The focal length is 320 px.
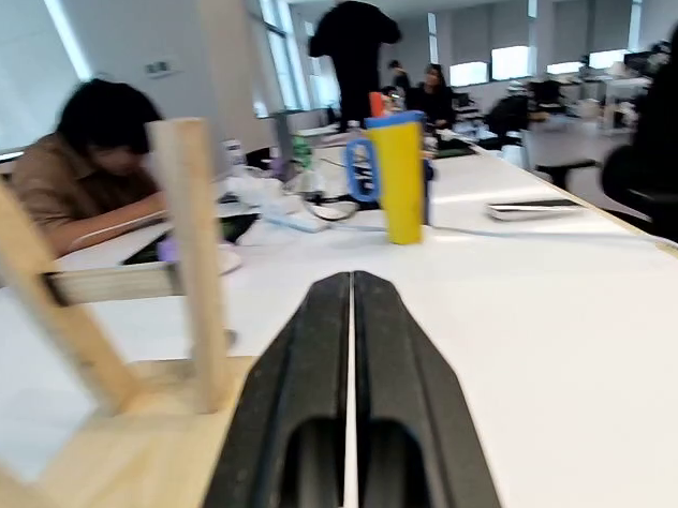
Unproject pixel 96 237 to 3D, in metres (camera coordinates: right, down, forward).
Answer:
(-0.625, -0.042, 0.849)

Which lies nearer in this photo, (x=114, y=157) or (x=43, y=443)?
(x=43, y=443)

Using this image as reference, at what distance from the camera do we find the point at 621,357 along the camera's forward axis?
0.274 meters

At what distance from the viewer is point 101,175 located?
100.1 cm

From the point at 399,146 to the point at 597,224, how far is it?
0.341 metres

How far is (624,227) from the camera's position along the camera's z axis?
1.633ft

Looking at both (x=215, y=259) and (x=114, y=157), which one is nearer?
(x=215, y=259)

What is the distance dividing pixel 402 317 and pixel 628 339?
341 millimetres

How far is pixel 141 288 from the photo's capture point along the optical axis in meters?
0.227

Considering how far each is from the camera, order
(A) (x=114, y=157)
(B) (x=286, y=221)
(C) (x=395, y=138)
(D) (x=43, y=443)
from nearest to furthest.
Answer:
(D) (x=43, y=443), (C) (x=395, y=138), (B) (x=286, y=221), (A) (x=114, y=157)

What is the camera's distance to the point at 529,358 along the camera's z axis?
292 millimetres

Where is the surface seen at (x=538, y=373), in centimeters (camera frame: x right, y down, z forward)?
(17.1, 10.3, 27.5)

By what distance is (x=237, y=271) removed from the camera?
1.884ft

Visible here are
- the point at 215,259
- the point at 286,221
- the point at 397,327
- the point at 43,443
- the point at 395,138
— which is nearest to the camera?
the point at 397,327

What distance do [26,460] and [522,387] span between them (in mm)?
426

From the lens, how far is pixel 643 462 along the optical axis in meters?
0.197

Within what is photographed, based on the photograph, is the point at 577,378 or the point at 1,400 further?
the point at 1,400

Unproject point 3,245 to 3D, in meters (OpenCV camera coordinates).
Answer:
(-0.213, -0.005, 0.207)

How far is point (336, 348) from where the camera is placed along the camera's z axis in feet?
0.207

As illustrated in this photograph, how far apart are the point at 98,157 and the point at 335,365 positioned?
3.822ft

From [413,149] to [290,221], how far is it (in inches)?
13.22

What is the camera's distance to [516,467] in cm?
20.9
